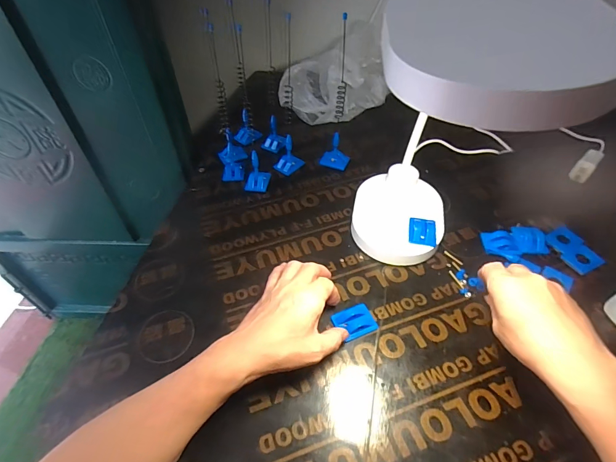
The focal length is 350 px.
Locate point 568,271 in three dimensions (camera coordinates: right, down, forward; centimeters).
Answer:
(33.1, 5.1, 46.2)

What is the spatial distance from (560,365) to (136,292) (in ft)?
1.423

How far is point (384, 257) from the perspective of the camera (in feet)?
1.452

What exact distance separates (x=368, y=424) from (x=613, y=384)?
193mm

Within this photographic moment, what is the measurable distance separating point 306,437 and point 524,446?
0.197 m

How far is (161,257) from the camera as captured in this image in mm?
464

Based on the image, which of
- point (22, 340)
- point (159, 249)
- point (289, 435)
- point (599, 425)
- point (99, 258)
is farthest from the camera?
point (22, 340)

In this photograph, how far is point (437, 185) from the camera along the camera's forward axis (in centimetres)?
55.7

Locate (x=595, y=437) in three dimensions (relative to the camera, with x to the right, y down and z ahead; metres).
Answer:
(0.207, 0.149, 0.264)

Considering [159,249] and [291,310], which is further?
[159,249]

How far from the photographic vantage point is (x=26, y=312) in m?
1.300

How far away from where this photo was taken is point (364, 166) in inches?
23.54

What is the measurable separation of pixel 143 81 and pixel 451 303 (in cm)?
60.5

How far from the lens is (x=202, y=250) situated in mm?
473

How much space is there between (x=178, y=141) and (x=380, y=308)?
21.05 inches

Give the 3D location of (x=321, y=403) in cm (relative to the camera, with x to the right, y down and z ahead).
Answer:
(1.3, 17.0, 34.4)

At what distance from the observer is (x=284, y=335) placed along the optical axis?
0.320m

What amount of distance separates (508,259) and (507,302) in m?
0.158

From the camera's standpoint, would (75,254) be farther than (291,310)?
Yes

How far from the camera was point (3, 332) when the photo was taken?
1279 mm

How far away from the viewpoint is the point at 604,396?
10.62 inches

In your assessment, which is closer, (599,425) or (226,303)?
(599,425)

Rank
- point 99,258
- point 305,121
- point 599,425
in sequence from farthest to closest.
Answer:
point 99,258 → point 305,121 → point 599,425
